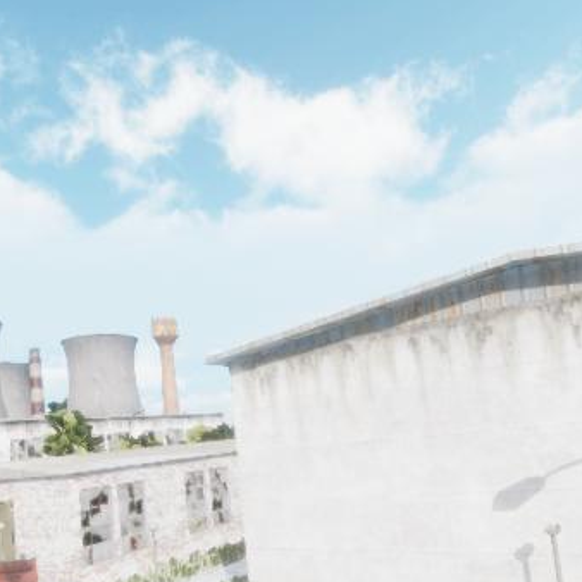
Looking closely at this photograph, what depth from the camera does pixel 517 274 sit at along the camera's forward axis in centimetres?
1244

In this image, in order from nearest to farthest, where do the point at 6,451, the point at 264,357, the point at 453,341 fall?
1. the point at 453,341
2. the point at 264,357
3. the point at 6,451

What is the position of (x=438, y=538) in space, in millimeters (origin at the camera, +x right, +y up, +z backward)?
(3457, -5832, -12133)

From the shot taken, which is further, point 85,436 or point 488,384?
point 85,436

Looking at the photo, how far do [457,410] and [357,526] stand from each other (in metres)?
3.89

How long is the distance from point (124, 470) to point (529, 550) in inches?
707

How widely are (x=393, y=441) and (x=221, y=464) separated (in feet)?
60.3

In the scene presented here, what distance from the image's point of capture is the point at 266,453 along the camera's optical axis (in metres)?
15.0

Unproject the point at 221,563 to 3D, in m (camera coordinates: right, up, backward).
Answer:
(-3.17, -12.52, -23.36)

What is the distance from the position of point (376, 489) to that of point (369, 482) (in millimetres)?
242

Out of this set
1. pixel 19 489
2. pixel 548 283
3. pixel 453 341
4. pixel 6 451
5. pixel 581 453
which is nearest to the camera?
pixel 581 453

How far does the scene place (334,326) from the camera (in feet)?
47.5

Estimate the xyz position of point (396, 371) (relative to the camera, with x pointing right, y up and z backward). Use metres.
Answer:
(2.61, -2.07, -13.44)

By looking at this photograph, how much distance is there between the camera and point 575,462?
11.1 m

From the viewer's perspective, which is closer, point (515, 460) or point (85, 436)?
point (515, 460)

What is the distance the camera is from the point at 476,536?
11.7 meters

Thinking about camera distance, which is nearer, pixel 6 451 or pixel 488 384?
pixel 488 384

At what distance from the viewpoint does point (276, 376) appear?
49.9 ft

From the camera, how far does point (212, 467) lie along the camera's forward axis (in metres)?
28.7

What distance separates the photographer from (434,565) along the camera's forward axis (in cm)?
1204

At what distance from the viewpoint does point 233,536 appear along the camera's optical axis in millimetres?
28656

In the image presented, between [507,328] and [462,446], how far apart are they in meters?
2.86

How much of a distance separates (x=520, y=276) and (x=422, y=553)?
6757 mm
